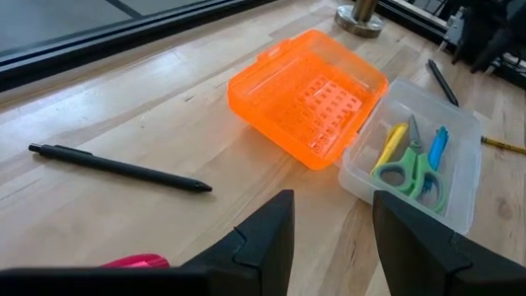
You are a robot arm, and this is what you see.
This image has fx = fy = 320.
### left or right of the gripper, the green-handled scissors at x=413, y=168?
right

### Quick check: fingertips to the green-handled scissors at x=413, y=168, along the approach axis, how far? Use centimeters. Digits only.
21.9

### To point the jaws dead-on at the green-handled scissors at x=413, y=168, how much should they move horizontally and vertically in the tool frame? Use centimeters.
right by 10.0, then down by 7.8

